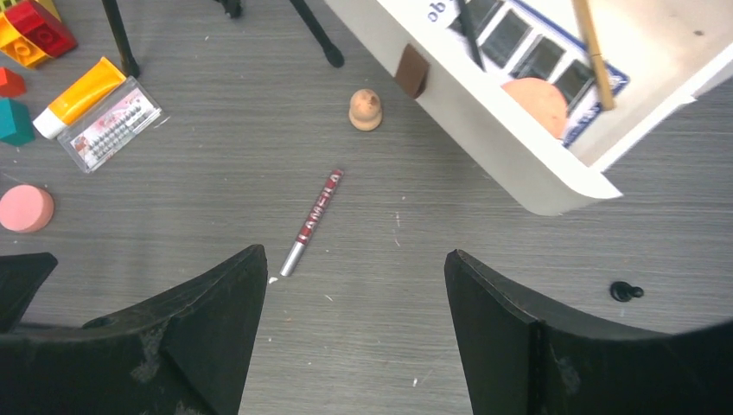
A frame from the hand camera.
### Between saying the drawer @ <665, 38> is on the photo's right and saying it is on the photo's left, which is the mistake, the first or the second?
the second

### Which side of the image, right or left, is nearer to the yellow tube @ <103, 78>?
left

